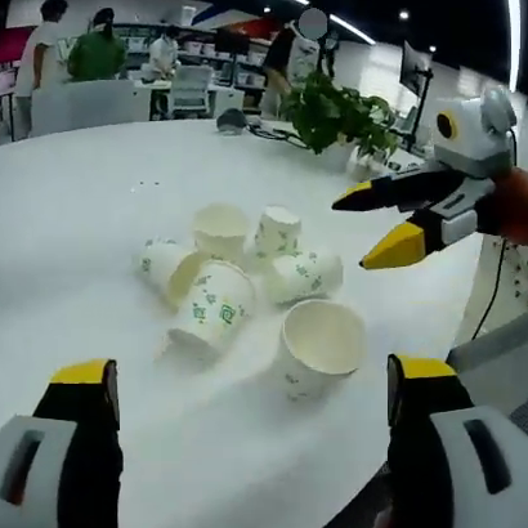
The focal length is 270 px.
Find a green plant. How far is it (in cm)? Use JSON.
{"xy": [327, 115], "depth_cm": 70.9}
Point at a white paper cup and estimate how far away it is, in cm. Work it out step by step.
Pixel: (219, 304)
Opposite edges: (186, 295), (243, 323)
Apparent span = sqrt((243 - 186)**2 + (323 - 295)**2) = 64 px
Real span ~ 6.3 cm
Distance from the camera = focal length * real span / apparent span = 270 * 6.3 / 64 = 26.6 cm
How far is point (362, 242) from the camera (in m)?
0.515
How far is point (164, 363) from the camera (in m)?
0.247
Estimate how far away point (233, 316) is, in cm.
25.9
